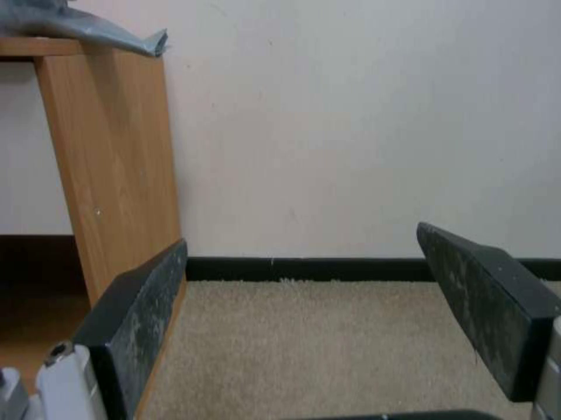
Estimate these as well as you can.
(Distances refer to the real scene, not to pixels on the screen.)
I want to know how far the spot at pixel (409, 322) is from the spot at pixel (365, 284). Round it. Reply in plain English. approx 5 in
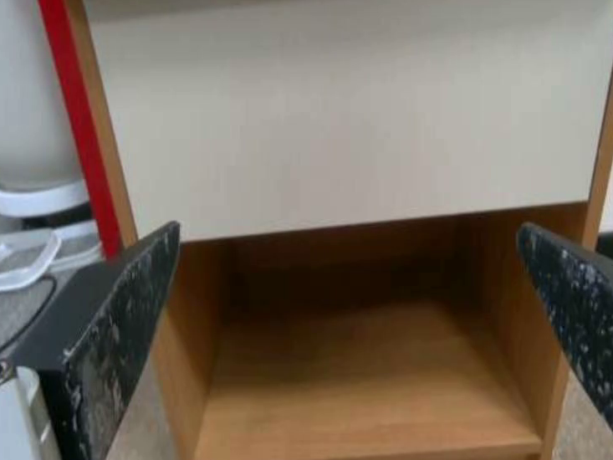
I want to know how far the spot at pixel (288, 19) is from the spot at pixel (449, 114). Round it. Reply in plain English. approx 5 in
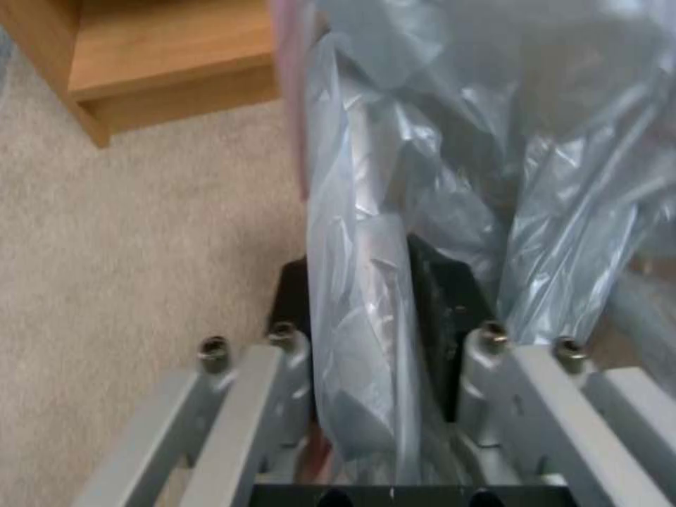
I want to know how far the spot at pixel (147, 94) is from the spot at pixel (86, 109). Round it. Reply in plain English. approx 3 in
